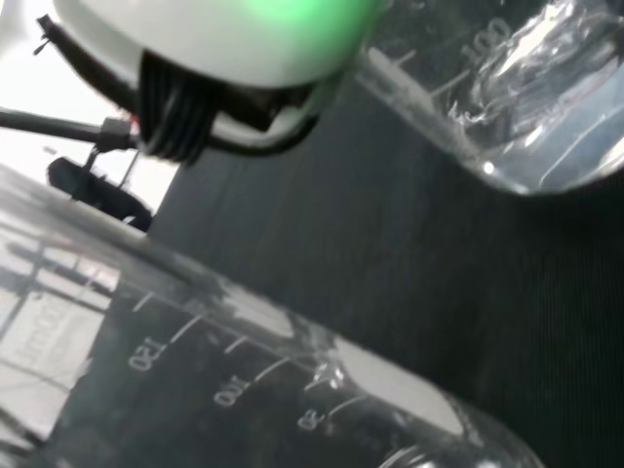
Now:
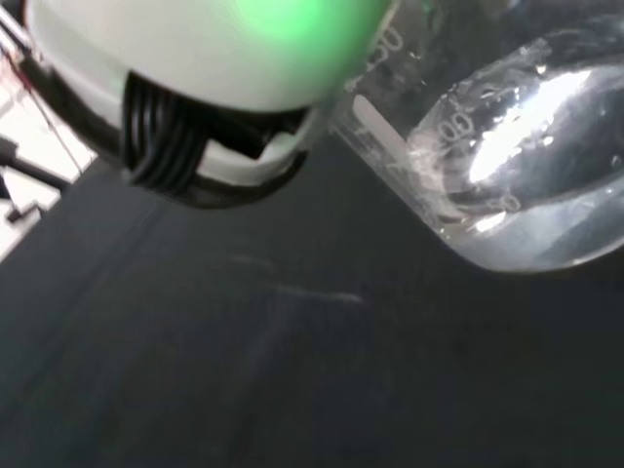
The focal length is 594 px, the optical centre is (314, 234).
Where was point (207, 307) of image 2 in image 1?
[342, 137]
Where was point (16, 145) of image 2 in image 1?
[128, 127]
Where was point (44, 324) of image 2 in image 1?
[190, 254]
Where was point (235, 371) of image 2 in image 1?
[396, 165]
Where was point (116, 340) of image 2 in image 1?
[258, 224]
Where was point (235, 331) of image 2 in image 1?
[382, 133]
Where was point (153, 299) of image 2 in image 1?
[284, 170]
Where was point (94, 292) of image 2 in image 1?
[227, 203]
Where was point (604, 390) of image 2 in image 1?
out of view
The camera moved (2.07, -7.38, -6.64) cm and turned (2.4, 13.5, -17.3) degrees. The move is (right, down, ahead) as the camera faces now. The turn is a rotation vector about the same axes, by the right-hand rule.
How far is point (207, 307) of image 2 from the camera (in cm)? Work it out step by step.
In image 1: (342, 137)
Lens distortion: small
With the camera's turn undone = (342, 137) rotated by (-2.4, -13.5, 17.3) degrees = (227, 153)
Disparity in y = 153 - 307 = -154 px
Pixels from centre = 153 - 234 = -81 px
Depth = (focal length * move down - pixels from centre * move ahead) / disparity = (594 * (-7.38) - (-81) * (-6.64)) / (-154) = (-4383.72 - 537.84) / (-154) = -4921.56 / (-154) = 32.0 cm
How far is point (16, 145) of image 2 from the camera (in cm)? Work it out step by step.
In image 1: (128, 127)
Lens distortion: small
With the camera's turn undone = (128, 127) rotated by (-2.4, -13.5, 17.3) degrees = (6, 65)
Disparity in y = 65 - 145 = -80 px
Pixels from centre = 65 - 234 = -169 px
Depth = (focal length * move down - pixels from centre * move ahead) / disparity = (594 * (-7.38) - (-169) * (-6.64)) / (-80) = (-4383.72 - 1122.16) / (-80) = -5505.88 / (-80) = 68.8 cm
